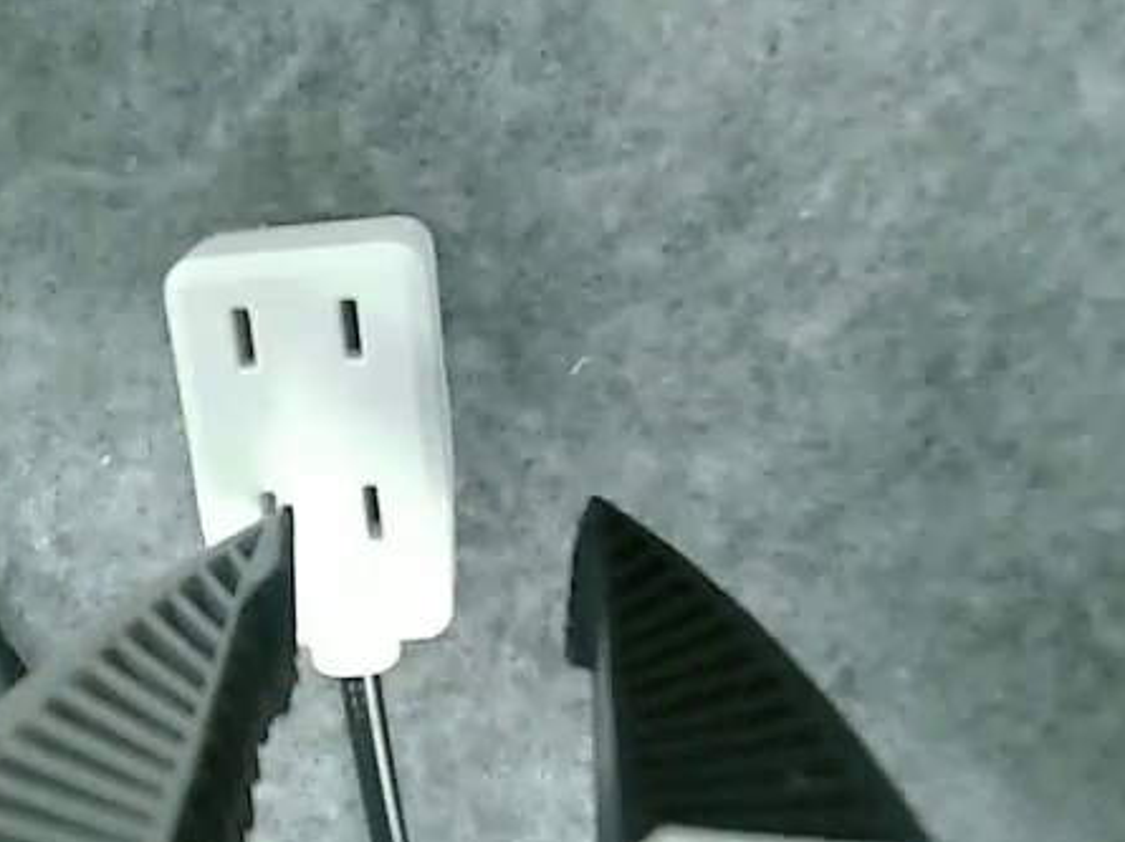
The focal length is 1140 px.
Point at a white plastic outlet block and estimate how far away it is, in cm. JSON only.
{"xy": [307, 383], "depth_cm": 14.3}
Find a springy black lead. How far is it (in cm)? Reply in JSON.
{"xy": [377, 825], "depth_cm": 17.9}
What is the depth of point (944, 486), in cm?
15.6
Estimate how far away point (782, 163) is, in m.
0.139
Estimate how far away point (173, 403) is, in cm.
16.1
